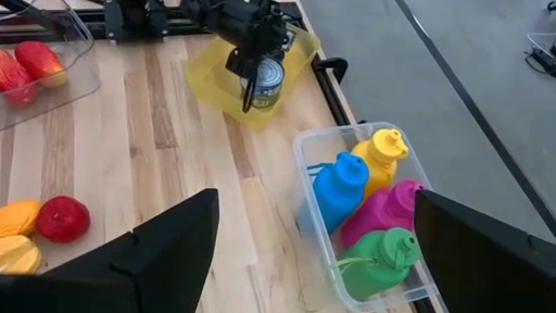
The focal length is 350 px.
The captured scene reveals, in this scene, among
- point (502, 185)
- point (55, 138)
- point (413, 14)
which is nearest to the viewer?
point (55, 138)

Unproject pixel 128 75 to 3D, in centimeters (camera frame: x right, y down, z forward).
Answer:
(-29.8, -16.2, 70.6)

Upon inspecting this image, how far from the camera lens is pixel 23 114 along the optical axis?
0.605 meters

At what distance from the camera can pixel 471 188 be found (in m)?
1.820

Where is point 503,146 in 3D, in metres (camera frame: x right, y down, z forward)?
(1.307, -0.060, 2.011)

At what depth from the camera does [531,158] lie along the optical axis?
200.9 cm

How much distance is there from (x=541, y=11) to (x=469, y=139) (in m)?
1.811

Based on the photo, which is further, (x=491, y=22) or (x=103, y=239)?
(x=491, y=22)

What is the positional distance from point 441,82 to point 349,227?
77.71 inches

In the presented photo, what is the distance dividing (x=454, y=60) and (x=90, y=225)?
8.032 feet

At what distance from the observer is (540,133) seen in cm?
213.1

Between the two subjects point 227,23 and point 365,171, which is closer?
point 365,171

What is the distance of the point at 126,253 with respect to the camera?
0.218 ft

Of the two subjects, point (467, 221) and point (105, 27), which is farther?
point (105, 27)

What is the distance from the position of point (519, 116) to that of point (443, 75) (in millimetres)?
532

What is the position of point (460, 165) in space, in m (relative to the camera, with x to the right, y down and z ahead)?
(0.988, 0.049, 1.884)

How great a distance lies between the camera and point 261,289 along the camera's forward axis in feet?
1.790

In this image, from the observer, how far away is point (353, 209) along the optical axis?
0.501 metres

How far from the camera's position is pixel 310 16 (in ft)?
7.501

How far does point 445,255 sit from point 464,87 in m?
2.462

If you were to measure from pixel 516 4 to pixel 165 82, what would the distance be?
3293 millimetres

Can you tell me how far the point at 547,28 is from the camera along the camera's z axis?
2748mm

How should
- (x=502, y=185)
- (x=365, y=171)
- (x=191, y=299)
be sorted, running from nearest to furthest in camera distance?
(x=191, y=299), (x=365, y=171), (x=502, y=185)
